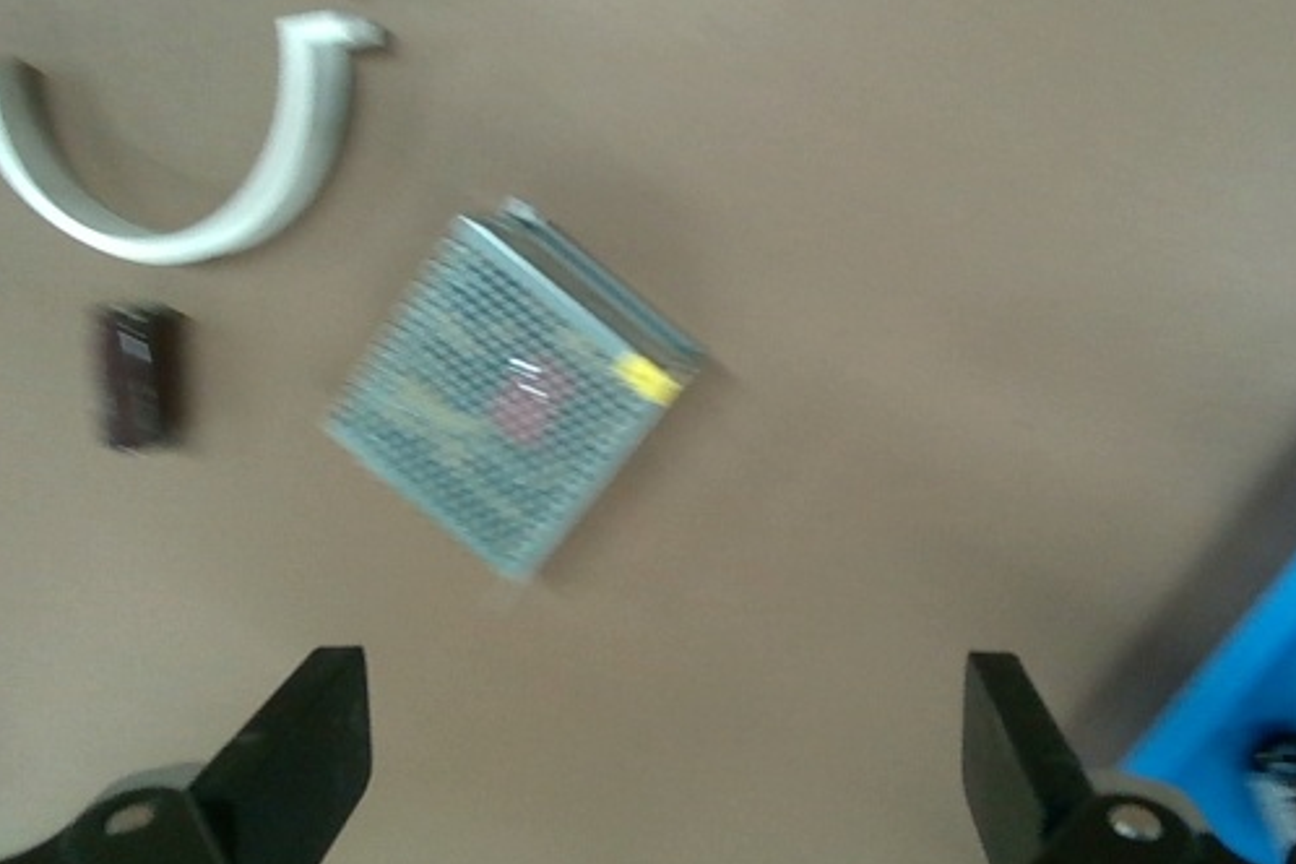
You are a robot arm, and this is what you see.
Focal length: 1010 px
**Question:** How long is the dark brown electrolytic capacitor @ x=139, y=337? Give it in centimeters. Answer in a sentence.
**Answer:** At its longest, the dark brown electrolytic capacitor @ x=139, y=337 measures roughly 6.3 cm.

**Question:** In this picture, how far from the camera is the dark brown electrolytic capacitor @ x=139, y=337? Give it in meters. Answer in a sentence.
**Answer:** The dark brown electrolytic capacitor @ x=139, y=337 lies at roughly 0.437 m from the camera.

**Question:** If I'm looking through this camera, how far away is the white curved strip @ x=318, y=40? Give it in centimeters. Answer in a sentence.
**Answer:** The distance from the camera to the white curved strip @ x=318, y=40 is 39.1 cm.

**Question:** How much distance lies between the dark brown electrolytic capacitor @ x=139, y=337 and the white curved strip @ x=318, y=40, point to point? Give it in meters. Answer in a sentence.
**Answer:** As the crow flies, the dark brown electrolytic capacitor @ x=139, y=337 to the white curved strip @ x=318, y=40 is 0.159 m.

